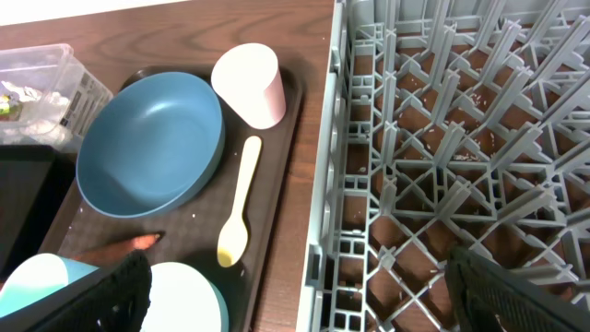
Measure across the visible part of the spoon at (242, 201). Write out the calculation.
Physical size: about 15.7 cm
Opposite edges: (225, 266), (260, 138)
Apparent size = sqrt((260 - 225)^2 + (266 - 138)^2) = 133 px
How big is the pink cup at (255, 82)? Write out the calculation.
Physical size: about 9.5 cm
Opposite edges: (226, 53), (284, 111)
Apparent size = sqrt((284 - 226)^2 + (111 - 53)^2) = 82 px
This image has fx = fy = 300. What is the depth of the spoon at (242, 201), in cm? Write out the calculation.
Distance = focal length * physical size / apparent size = 300 * 15.7 / 133 = 35.4 cm
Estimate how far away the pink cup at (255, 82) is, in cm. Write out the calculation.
Distance = focal length * physical size / apparent size = 300 * 9.5 / 82 = 34.8 cm
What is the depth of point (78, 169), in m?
0.373
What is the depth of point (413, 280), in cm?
28.0
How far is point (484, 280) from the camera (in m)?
0.077
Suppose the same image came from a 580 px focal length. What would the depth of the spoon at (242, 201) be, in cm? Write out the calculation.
Distance = focal length * physical size / apparent size = 580 * 15.7 / 133 = 68.5 cm
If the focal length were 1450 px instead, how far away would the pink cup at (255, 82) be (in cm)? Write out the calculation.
Distance = focal length * physical size / apparent size = 1450 * 9.5 / 82 = 168.0 cm
